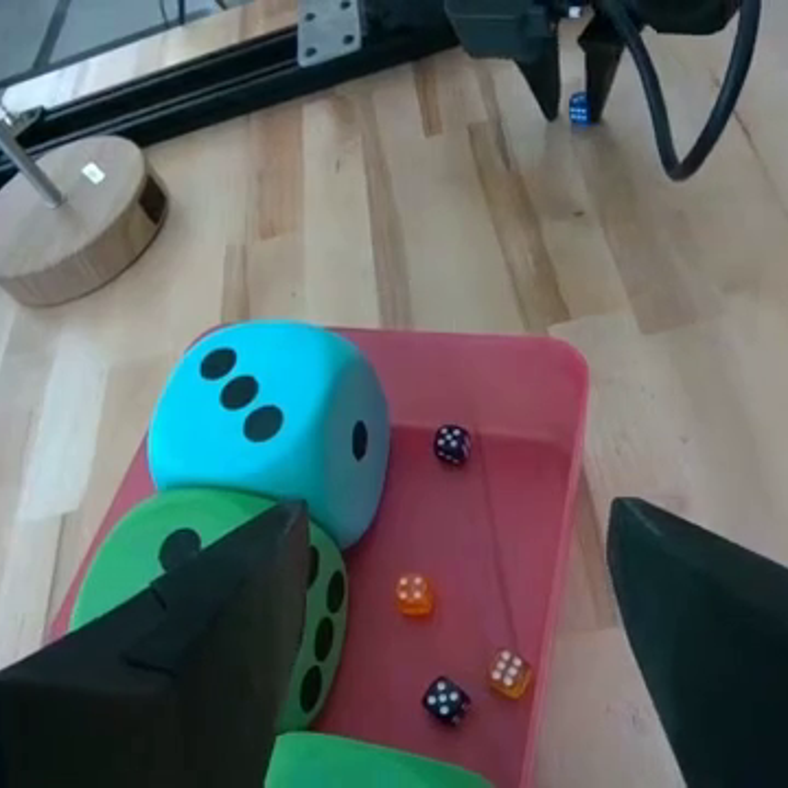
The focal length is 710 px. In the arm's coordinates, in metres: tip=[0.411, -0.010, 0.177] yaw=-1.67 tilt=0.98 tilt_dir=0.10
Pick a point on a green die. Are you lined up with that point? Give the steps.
Green die: pixel (178, 522)
Going straight down, the gripper lands at: (570, 734)
Offset right in the picture: about -0.127 m
Offset up in the picture: about 0.065 m
Picture right, in the arm's axes = (cos(yaw), sin(yaw)) = (cos(-1.67), sin(-1.67)) = (-0.099, -0.995)
Picture up, in the arm's axes = (-sin(yaw), cos(yaw)) = (0.995, -0.099)
Move = offset right * picture right + offset up * picture up = -0.127 * (-0.099, -0.995) + 0.065 * (0.995, -0.099) = (0.077, 0.120) m
New position = tip + move = (0.411, -0.010) + (0.077, 0.120) = (0.488, 0.110) m
Distance to move = sqrt(0.077^2 + 0.120^2) = 0.143 m
Lined up (within 0.02 m)? 0.143 >= 0.02, so no
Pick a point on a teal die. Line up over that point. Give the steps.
Teal die: pixel (270, 423)
Going straight down, the gripper lands at: (570, 734)
Offset right in the picture: about -0.095 m
Offset up in the picture: about 0.102 m
Picture right, in the arm's axes = (cos(yaw), sin(yaw)) = (cos(-1.67), sin(-1.67)) = (-0.099, -0.995)
Picture up, in the arm's axes = (-sin(yaw), cos(yaw)) = (0.995, -0.099)
Move = offset right * picture right + offset up * picture up = -0.095 * (-0.099, -0.995) + 0.102 * (0.995, -0.099) = (0.111, 0.084) m
New position = tip + move = (0.411, -0.010) + (0.111, 0.084) = (0.522, 0.074) m
Distance to move = sqrt(0.111^2 + 0.084^2) = 0.139 m
Lined up before the move (within 0.02 m)? 0.139 >= 0.02, so no
